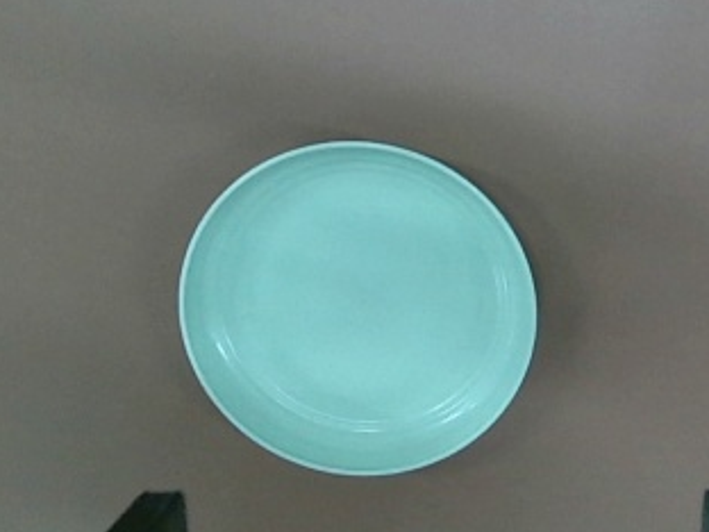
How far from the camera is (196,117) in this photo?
19.70 inches

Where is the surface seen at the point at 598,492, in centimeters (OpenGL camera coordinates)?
(15.0, -13.9, -53.9)

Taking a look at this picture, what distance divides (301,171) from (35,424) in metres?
0.236

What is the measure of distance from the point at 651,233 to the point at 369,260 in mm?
161

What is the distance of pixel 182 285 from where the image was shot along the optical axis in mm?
503

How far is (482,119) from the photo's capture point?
0.475m

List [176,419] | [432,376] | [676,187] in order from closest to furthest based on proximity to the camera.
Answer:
1. [676,187]
2. [432,376]
3. [176,419]

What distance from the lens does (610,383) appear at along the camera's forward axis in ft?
1.689

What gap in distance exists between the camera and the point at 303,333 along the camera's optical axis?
527 mm

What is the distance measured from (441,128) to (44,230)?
0.236m

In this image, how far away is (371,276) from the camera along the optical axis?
51.0cm

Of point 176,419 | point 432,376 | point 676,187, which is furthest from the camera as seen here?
point 176,419

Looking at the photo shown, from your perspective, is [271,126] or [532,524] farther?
[532,524]

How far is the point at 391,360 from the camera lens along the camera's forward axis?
0.523 m

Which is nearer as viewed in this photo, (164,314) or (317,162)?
(317,162)

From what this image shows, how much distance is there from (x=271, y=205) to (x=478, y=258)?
11.8cm

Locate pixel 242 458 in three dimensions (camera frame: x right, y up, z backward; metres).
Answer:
(-0.066, -0.115, -0.568)

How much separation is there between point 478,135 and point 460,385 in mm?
146

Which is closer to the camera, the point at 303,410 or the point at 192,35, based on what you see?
the point at 192,35

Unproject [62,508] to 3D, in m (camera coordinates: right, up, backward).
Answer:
(-0.177, -0.148, -0.598)

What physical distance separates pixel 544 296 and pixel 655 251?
0.069m

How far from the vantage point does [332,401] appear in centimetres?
53.7

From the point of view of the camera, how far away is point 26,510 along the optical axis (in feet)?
1.975
